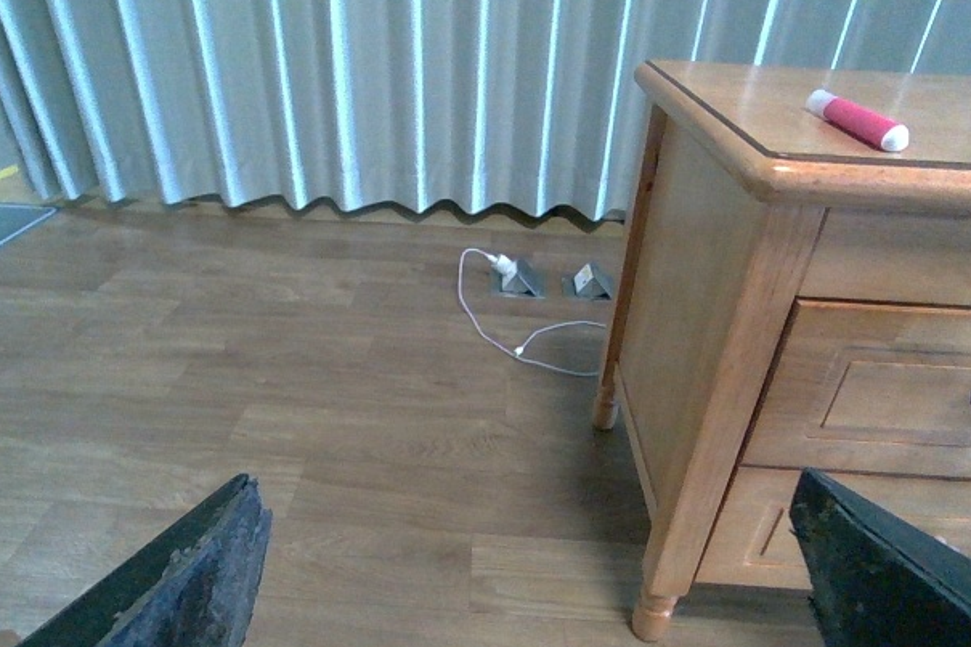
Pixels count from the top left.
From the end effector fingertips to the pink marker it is 420 mm.
